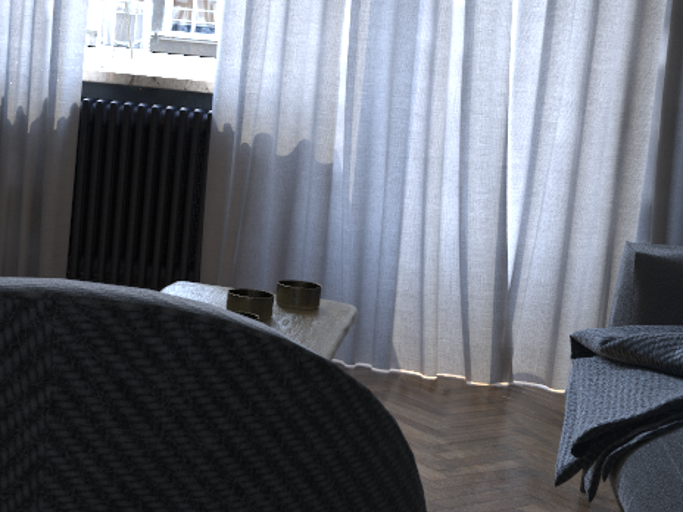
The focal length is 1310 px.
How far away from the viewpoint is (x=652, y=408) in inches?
90.1

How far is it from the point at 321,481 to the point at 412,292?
11.1 ft

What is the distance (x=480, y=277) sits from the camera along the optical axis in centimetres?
402

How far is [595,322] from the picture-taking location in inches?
161

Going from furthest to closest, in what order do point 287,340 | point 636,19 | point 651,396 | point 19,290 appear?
point 636,19
point 651,396
point 287,340
point 19,290

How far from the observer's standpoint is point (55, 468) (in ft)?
2.10

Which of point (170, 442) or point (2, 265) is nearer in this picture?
point (170, 442)

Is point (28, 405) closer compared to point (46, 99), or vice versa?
point (28, 405)

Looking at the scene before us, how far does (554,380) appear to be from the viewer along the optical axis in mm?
4080

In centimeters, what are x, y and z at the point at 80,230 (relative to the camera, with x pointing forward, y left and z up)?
(423, 86, 8)

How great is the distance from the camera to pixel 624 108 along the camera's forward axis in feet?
13.1

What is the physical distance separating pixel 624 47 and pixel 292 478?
3.47m

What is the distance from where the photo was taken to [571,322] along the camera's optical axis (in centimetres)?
405

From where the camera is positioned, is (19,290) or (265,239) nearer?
(19,290)

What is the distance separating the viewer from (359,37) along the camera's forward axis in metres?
3.98

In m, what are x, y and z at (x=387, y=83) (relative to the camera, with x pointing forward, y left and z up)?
(4.03, -0.14, 0.53)

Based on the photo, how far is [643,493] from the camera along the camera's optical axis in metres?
2.06

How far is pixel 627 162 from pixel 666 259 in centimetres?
113

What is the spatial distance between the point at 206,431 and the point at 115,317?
0.08 metres

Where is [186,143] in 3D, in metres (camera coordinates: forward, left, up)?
(4.19, 0.50, 0.36)

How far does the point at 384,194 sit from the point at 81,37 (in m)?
1.10

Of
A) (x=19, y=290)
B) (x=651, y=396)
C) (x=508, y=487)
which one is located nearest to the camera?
(x=19, y=290)

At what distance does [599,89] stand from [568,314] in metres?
0.68
